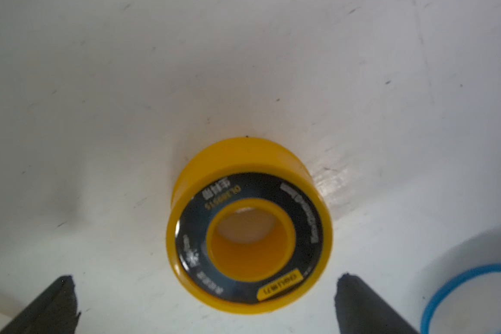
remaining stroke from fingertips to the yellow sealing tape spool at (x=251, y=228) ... 0.02 metres.
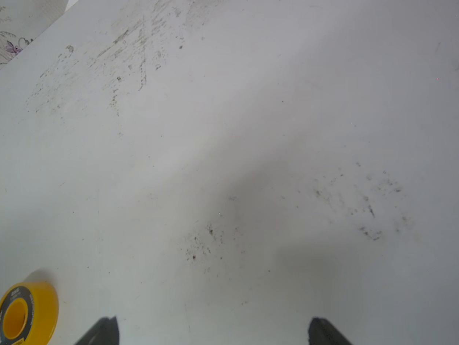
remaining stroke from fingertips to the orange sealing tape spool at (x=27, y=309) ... 0.08 metres.
